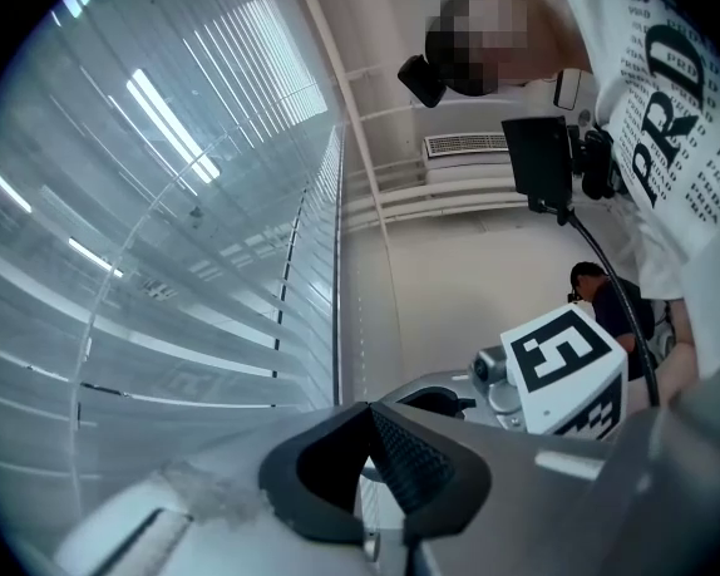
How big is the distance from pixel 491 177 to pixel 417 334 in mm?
1352

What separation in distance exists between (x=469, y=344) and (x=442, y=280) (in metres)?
0.527

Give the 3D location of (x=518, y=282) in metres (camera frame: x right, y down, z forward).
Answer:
(1.254, -0.058, 1.241)

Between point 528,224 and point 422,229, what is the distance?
3.521 feet

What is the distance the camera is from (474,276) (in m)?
1.359

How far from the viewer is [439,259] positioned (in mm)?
1495

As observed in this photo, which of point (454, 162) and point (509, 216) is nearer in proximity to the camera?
point (454, 162)

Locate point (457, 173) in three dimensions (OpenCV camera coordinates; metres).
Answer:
(0.706, -0.850, 1.198)

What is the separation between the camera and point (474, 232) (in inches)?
59.78

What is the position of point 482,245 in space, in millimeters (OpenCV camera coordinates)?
(1047, -380, 1450)

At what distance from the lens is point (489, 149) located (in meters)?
1.045

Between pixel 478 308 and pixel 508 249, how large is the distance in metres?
0.646

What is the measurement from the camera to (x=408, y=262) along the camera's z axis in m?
1.551

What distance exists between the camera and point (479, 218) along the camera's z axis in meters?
1.566

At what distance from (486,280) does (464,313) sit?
333 mm

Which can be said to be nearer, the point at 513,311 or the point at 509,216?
the point at 513,311

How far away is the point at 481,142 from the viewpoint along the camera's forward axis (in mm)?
1033

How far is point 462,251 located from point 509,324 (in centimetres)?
69.5

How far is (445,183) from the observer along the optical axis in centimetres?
120.9

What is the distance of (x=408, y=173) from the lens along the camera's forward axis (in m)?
1.398
